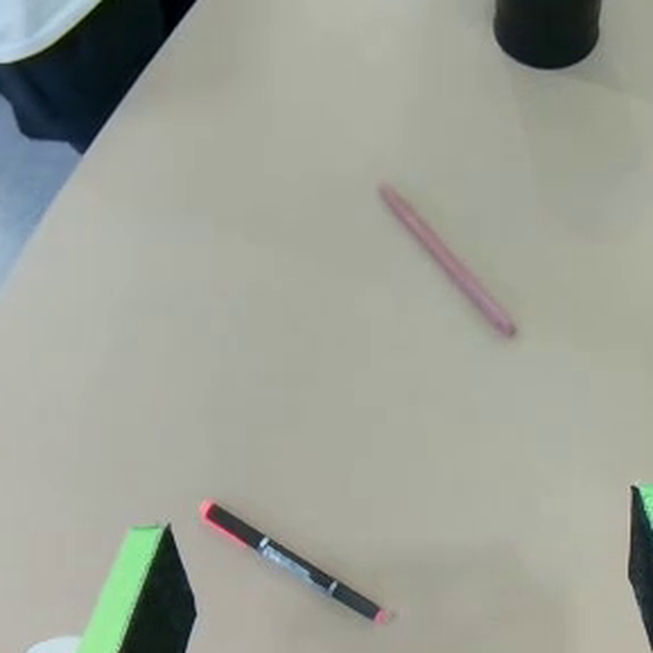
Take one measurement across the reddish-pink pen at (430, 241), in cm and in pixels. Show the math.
Physical size ≈ 14.1 cm
Endpoints: (382, 187), (513, 334)
Size in pixels = √((513 − 382)² + (334 − 187)²) = 197 px
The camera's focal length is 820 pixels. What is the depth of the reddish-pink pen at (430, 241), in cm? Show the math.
Depth = focal length × physical size / size in pixels = 820 × 14.1 / 197 = 58.7 cm
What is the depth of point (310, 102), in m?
0.615
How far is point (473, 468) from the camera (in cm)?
51.5
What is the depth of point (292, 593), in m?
0.501
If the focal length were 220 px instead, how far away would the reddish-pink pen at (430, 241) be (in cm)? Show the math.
Depth = focal length × physical size / size in pixels = 220 × 14.1 / 197 = 15.7 cm
